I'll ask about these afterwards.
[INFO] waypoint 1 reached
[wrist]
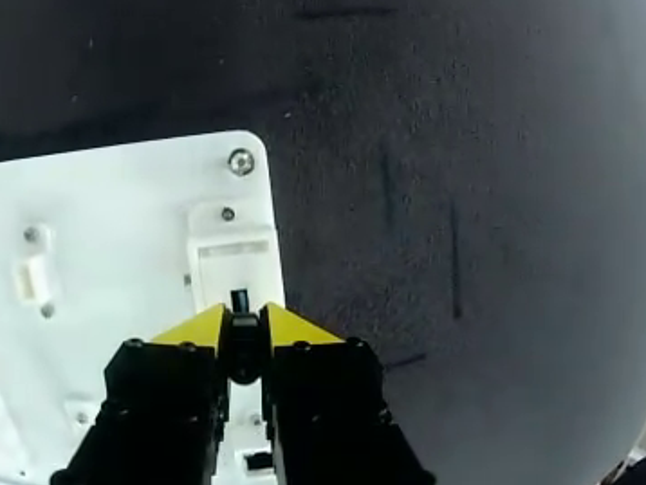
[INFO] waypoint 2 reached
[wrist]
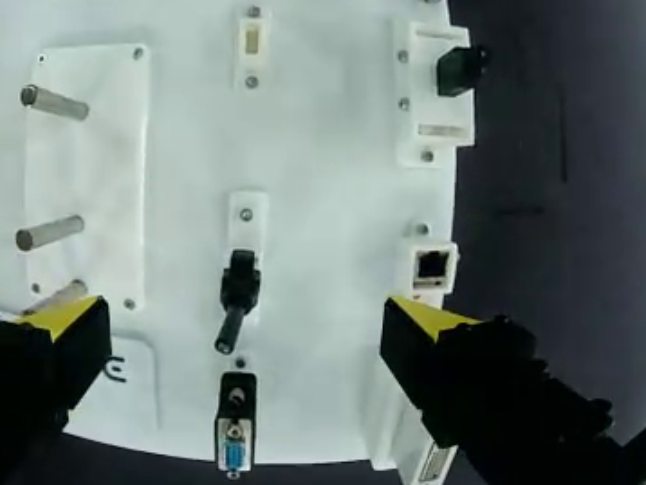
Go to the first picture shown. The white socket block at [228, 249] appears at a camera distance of 11.8 cm.
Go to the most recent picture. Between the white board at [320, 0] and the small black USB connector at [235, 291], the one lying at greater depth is the white board.
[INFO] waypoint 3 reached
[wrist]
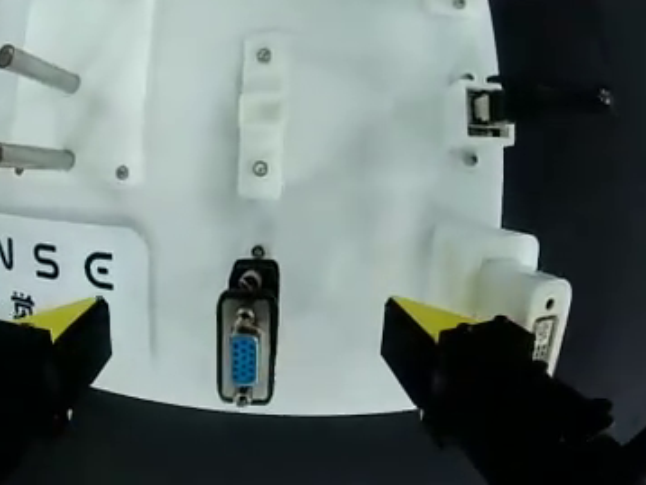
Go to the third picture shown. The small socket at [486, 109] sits 10.9 cm from the camera.
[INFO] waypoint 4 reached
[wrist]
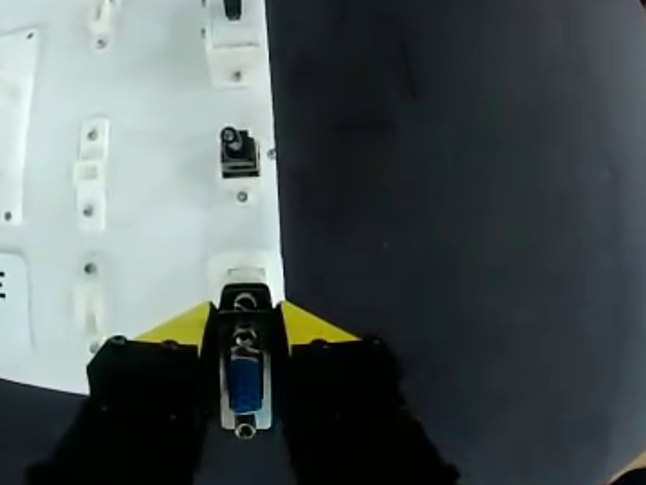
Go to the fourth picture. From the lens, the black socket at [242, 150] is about 15.9 cm away.
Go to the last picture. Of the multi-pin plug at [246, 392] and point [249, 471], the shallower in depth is the multi-pin plug at [246, 392].
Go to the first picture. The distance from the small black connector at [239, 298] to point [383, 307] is 7.3 cm.
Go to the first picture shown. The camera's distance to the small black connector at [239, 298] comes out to 12.0 cm.
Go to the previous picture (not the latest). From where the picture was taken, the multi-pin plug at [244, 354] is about 9.4 cm away.
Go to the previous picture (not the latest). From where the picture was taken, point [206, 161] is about 12.9 cm away.
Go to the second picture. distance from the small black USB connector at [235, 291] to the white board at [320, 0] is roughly 12.7 cm
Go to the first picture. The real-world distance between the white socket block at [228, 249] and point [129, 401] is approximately 6.1 cm.
